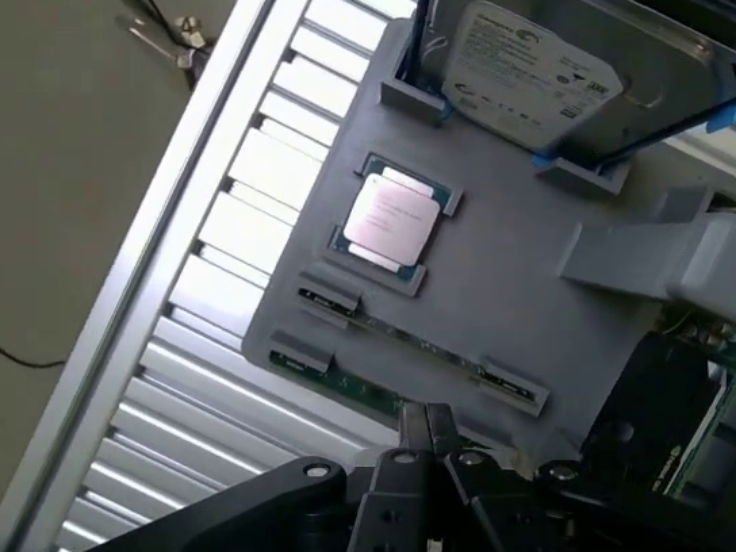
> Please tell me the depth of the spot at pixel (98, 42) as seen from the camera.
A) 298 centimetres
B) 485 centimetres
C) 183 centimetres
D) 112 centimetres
D
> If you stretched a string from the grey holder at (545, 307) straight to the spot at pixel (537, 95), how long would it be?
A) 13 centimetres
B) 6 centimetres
A
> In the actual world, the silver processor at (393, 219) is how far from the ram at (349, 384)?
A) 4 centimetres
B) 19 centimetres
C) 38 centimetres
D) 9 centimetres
D
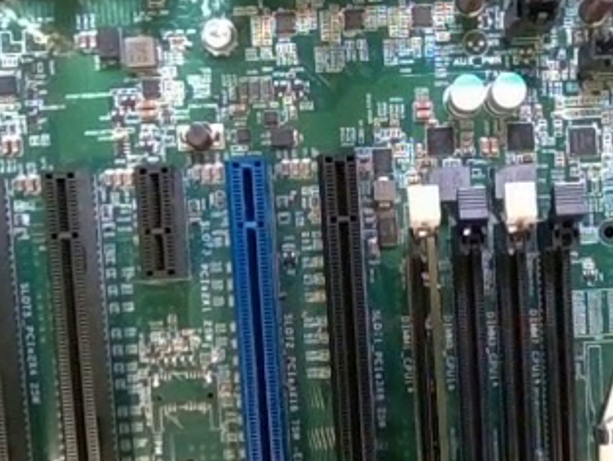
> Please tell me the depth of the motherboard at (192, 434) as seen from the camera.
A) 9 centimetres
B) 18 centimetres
B
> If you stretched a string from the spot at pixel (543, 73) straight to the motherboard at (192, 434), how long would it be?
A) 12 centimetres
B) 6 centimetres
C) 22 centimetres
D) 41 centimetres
A
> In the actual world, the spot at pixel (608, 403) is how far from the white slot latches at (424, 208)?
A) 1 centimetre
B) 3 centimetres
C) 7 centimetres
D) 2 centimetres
C
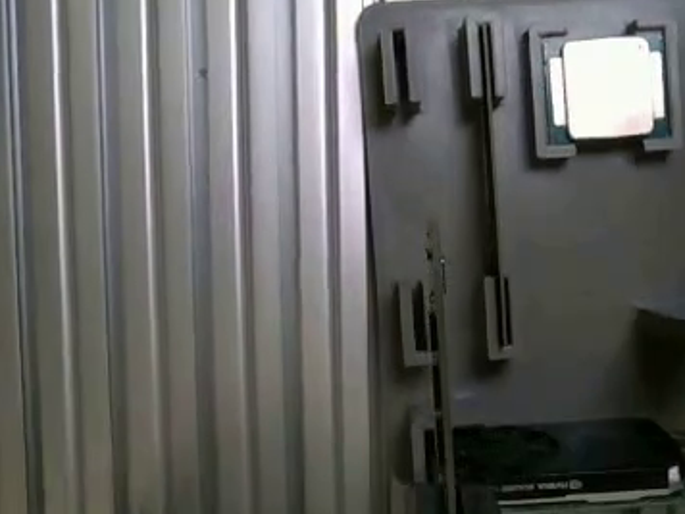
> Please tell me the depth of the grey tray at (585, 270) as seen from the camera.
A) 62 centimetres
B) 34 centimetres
B
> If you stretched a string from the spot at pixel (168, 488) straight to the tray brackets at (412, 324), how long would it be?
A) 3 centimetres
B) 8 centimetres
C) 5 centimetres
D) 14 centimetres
D
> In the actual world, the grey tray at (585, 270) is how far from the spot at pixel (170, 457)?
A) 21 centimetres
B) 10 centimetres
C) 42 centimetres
A
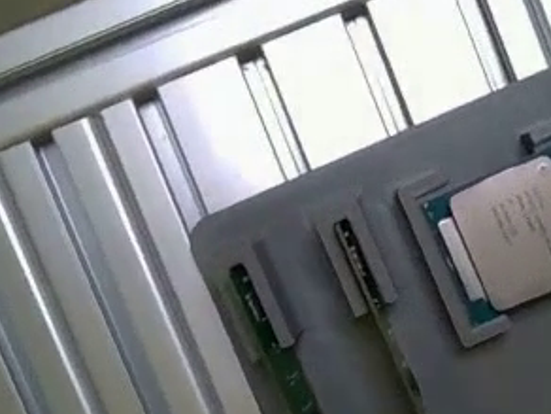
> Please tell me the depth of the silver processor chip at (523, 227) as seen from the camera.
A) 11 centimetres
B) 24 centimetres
B
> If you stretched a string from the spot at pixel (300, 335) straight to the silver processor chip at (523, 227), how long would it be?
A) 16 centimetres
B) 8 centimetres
B
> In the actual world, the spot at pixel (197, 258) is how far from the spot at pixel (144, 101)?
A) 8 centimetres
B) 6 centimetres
B
